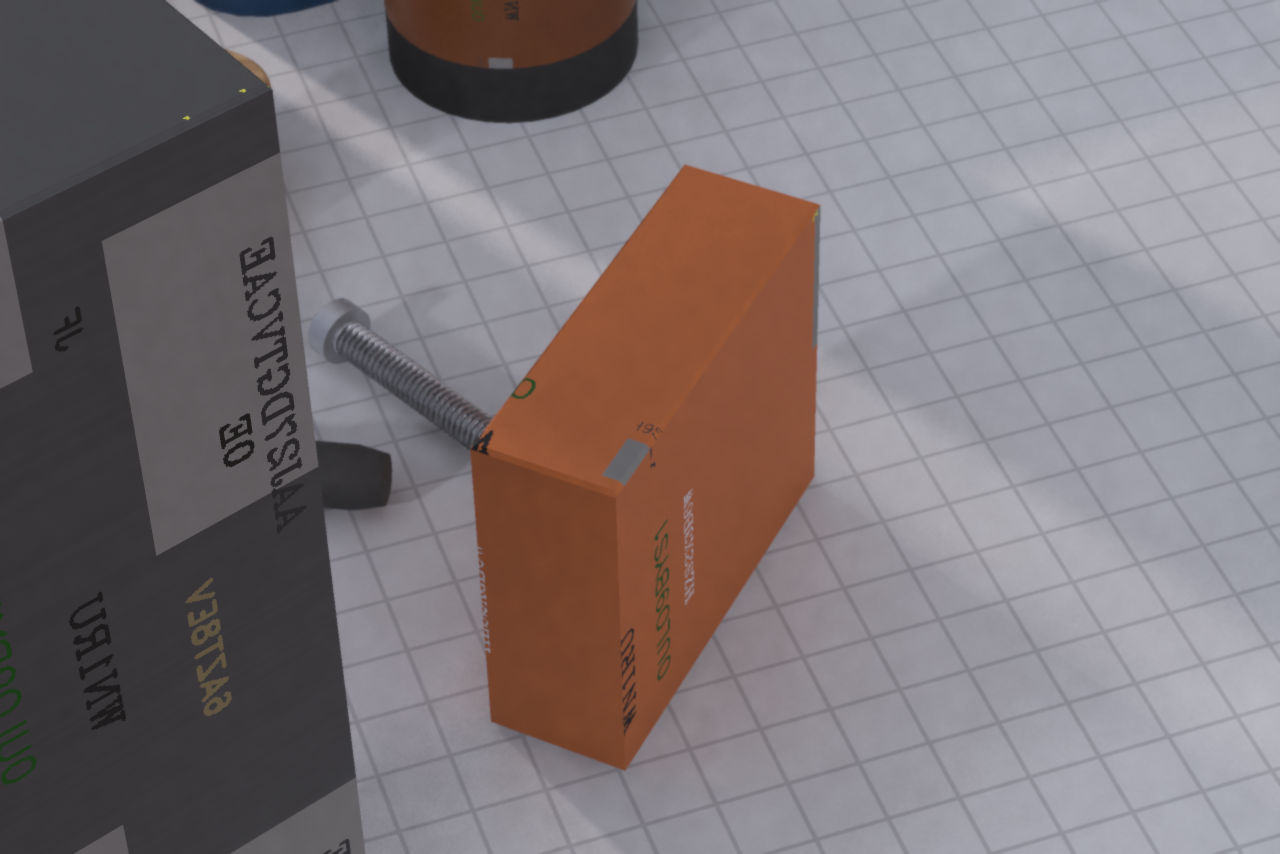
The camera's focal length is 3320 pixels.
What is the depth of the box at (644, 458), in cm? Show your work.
Actual span: about 10.5 cm
Edge pixels: (489, 701), (809, 202)
Apparent span = sqrt((809 - 489)^2 + (701 - 202)^2) = 593 px
Distance = focal length * actual span / apparent span = 3320 * 10.5 / 593 = 58.8 cm
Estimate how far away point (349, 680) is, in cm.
60.5
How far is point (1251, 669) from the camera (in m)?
0.603
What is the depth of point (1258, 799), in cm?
58.1
